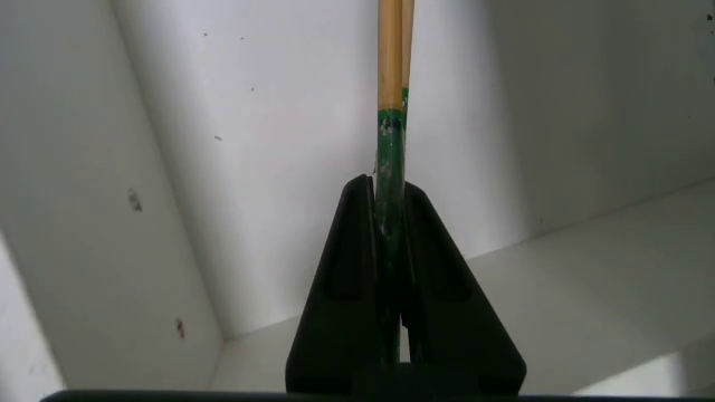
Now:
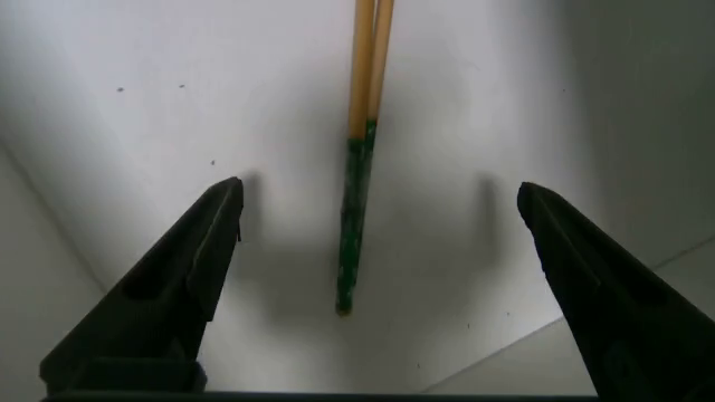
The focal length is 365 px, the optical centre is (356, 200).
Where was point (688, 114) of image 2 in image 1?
[576, 113]
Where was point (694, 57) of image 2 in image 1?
[578, 75]
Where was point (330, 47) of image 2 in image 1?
[333, 29]
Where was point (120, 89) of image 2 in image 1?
[202, 33]
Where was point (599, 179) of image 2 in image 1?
[511, 147]
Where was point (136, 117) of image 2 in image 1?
[209, 51]
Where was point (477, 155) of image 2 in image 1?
[423, 114]
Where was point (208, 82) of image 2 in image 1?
[256, 37]
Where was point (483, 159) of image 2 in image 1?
[427, 117]
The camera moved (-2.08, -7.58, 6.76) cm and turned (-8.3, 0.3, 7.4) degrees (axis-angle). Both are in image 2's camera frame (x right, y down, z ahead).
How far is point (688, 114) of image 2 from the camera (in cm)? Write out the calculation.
Same point in image 1: (576, 113)
Lens distortion: small
Corrected for the turn = (576, 113) rotated by (8.3, -0.3, -7.4) degrees = (568, 26)
Disparity in x = 568 − 688 = -120 px
Pixels from centre = 568 − 356 = 212 px
Depth = (focal length × move right − pixels from centre × move ahead) ÷ disparity = (365 × (-2.08) − 212 × 6.76) ÷ (-120) = (-759.2 − 1433.12) ÷ (-120) = -2192.32 ÷ (-120) = 18.3 cm
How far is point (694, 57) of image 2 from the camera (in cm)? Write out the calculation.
Same point in image 1: (578, 75)
Lens distortion: small
Corrected for the turn = (578, 75) rotated by (8.3, -0.3, -7.4) degrees = (568, -17)
Disparity in x = 568 − 694 = -126 px
Pixels from centre = 568 − 356 = 212 px
Depth = (focal length × move right − pixels from centre × move ahead) ÷ disparity = (365 × (-2.08) − 212 × 6.76) ÷ (-126) = (-759.2 − 1433.12) ÷ (-126) = -2192.32 ÷ (-126) = 17.4 cm
